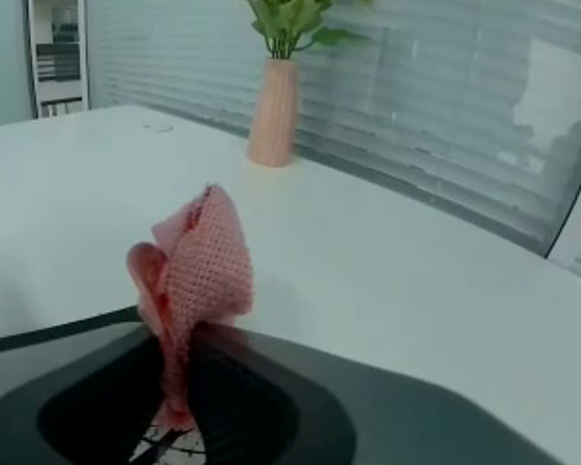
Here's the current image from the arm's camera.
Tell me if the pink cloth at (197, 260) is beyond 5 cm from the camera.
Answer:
Yes.
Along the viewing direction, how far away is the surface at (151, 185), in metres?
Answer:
Roughly 0.253 m.
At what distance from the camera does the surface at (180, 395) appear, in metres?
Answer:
0.104 m from the camera.
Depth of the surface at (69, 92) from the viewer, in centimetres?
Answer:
About 135.2 cm.
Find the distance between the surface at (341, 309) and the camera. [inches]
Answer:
Around 7.3 in.
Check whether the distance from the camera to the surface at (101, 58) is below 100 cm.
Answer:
Yes.
